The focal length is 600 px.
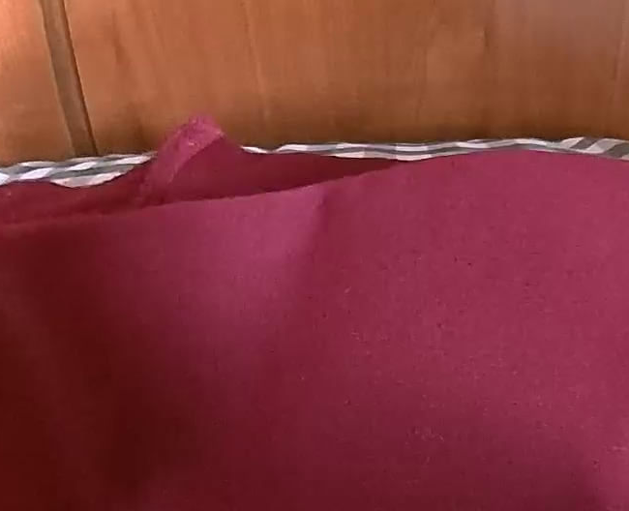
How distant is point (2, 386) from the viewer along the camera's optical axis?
136 mm

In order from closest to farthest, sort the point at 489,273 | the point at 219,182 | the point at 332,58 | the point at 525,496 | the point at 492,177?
the point at 525,496 < the point at 489,273 < the point at 492,177 < the point at 219,182 < the point at 332,58

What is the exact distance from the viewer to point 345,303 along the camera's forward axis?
0.133m

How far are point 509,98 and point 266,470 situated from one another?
28.8 centimetres

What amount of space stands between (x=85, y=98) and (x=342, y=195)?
268 mm

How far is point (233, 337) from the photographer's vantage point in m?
0.134

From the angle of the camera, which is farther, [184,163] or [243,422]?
[184,163]

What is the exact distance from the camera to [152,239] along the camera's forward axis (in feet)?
0.513

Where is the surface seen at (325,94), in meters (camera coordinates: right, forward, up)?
(0.005, 0.348, 0.096)

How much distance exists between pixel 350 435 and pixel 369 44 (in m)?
0.265

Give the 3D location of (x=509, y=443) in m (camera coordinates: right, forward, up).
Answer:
(0.038, 0.108, -0.036)

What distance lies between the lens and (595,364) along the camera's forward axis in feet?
0.375

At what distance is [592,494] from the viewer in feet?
0.328

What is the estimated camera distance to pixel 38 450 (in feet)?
0.409

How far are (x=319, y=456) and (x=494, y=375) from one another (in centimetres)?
3.9

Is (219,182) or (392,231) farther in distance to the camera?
(219,182)

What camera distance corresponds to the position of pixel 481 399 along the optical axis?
0.373 ft

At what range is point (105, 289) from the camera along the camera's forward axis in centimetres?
14.9

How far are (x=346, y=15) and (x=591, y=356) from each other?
26.0cm

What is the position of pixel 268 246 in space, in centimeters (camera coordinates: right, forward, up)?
(-1.1, 14.8, 0.2)

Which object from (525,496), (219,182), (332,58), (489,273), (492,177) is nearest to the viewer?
(525,496)

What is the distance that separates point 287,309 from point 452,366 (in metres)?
0.039

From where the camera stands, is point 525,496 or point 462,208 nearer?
point 525,496
